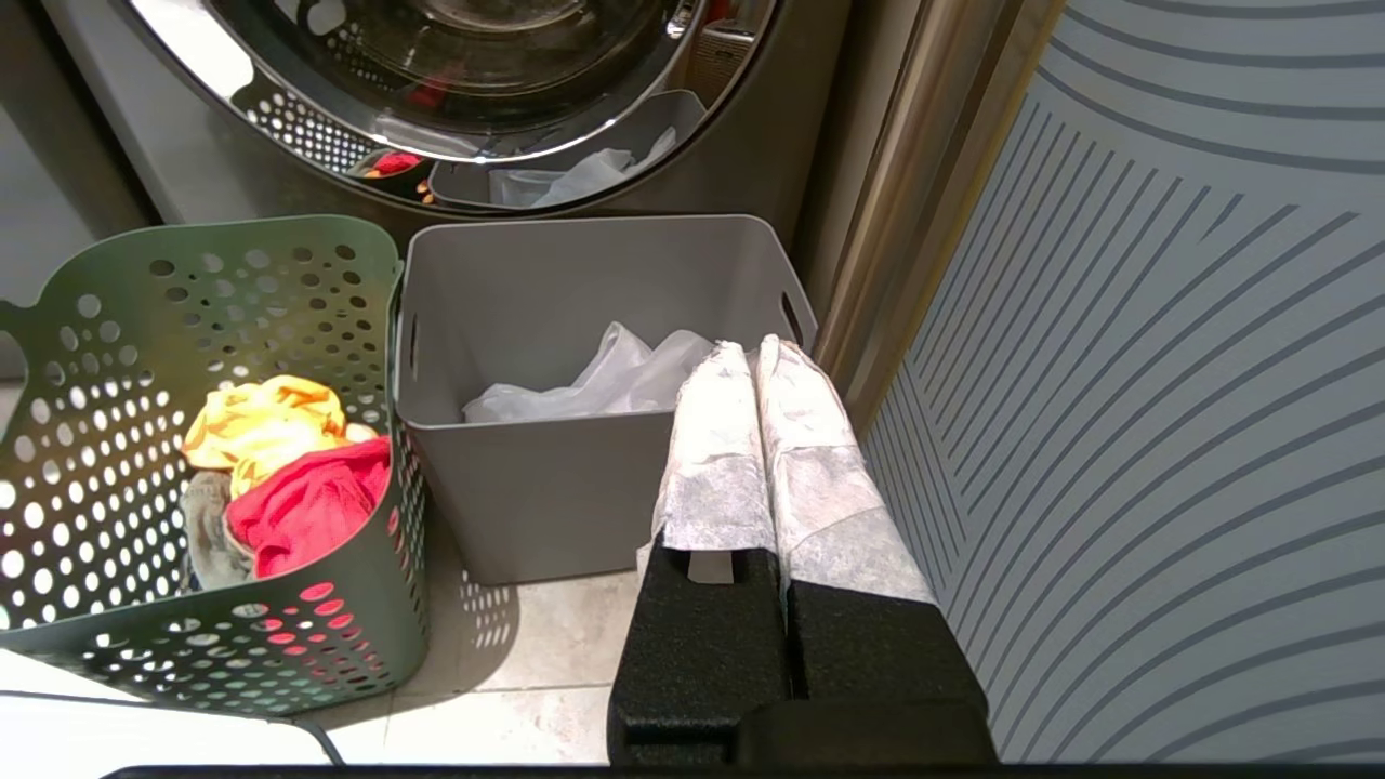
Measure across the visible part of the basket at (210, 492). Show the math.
Physical span: about 41.3 cm
Opposite edges: (206, 225), (214, 709)
Span in pixels = sqrt((214 - 206)^2 + (709 - 225)^2) = 484 px
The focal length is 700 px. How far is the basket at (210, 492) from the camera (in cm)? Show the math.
Depth = focal length * physical span / span in pixels = 700 * 41.3 / 484 = 59.7 cm
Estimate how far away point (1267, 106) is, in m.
0.193
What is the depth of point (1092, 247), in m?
0.260
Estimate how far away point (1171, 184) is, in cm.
22.5
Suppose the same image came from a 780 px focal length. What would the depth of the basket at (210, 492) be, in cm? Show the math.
Depth = focal length * physical span / span in pixels = 780 * 41.3 / 484 = 66.6 cm
